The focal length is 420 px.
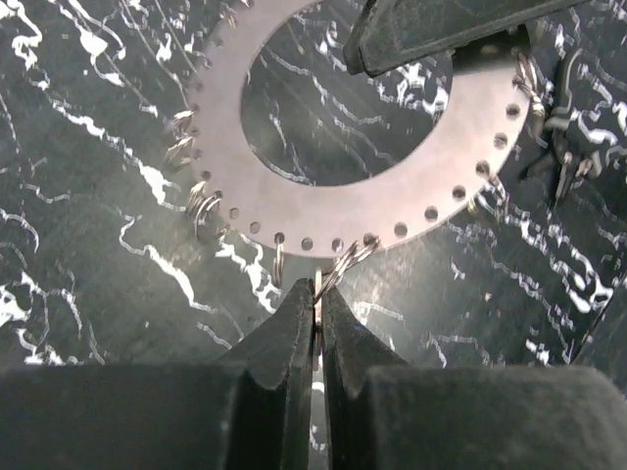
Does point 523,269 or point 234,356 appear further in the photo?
point 523,269

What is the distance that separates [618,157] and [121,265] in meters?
0.454

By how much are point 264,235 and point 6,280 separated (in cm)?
20.7

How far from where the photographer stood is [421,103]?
14.34 inches

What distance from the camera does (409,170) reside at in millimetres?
150

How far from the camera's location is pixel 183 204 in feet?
0.991

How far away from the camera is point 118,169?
0.295m

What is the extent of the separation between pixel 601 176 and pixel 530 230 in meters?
0.106

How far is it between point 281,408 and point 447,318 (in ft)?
1.038

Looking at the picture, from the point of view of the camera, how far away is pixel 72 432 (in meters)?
0.031

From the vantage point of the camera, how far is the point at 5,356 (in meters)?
0.261

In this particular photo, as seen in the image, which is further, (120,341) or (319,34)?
(319,34)

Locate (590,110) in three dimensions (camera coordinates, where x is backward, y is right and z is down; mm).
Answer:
(-412, 276, -124)

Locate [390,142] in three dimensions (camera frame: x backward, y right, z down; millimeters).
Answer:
(-351, 64, -77)

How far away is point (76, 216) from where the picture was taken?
28.4 centimetres

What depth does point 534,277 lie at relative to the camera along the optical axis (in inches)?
14.36
